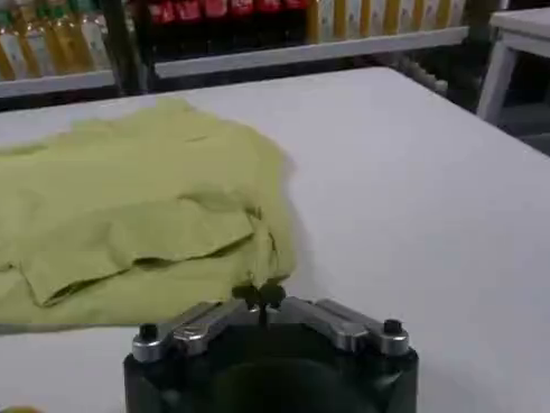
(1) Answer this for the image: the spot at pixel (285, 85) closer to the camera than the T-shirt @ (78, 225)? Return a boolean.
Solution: false
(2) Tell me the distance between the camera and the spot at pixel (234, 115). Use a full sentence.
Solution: The spot at pixel (234, 115) is at a depth of 19.1in.
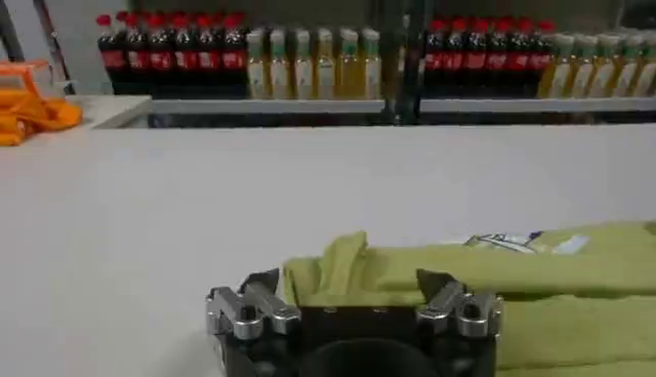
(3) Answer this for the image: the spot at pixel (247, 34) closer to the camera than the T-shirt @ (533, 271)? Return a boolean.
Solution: false
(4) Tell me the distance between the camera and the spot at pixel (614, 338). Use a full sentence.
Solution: The spot at pixel (614, 338) is at a depth of 8.3in.
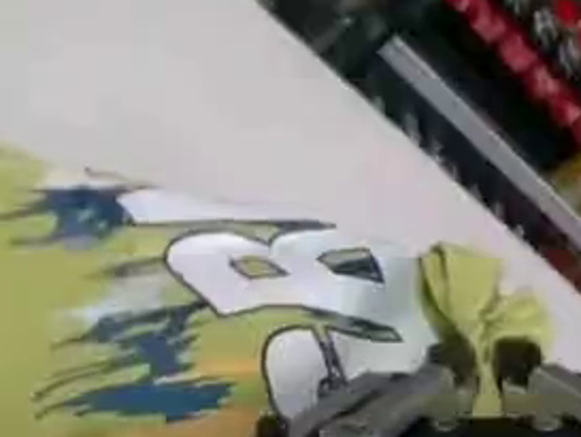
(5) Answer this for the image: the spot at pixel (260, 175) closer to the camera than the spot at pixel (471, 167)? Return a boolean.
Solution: true
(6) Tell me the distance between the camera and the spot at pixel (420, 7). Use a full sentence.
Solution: The spot at pixel (420, 7) is at a depth of 37.8in.
